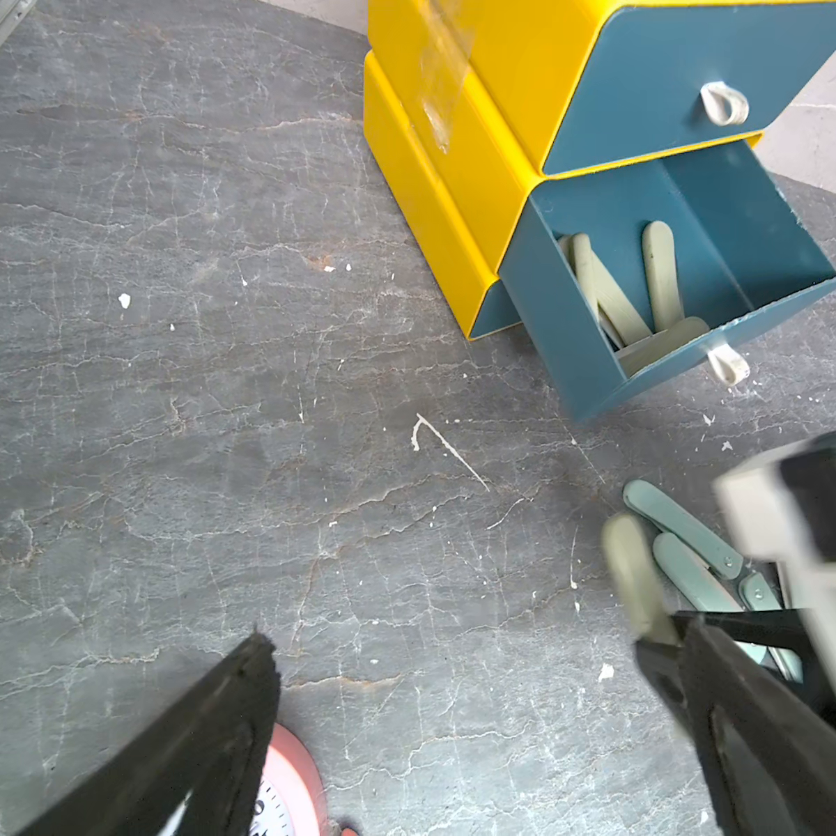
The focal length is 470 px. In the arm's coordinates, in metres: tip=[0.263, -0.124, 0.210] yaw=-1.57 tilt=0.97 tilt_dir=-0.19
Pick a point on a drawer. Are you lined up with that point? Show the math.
Drawer: pixel (752, 265)
Where the gripper would land if lowered vertically: (388, 659)
Error right in the image ~ 0.221 m
Error up in the image ~ 0.230 m
Image right, in the arm's axes = (cos(yaw), sin(yaw)) = (cos(-1.57), sin(-1.57)) = (0.001, -1.000)
Image up, in the arm's axes = (-sin(yaw), cos(yaw)) = (1.000, 0.001)
Move = error right * image right + error up * image up = 0.221 * (0.001, -1.000) + 0.230 * (1.000, 0.001) = (0.230, -0.221) m
New position = tip + move = (0.263, -0.124) + (0.230, -0.221) = (0.493, -0.345) m
Length of the move = sqrt(0.230**2 + (-0.221)**2) = 0.319 m
Lined up (within 0.02 m)? 0.319 >= 0.02, so no
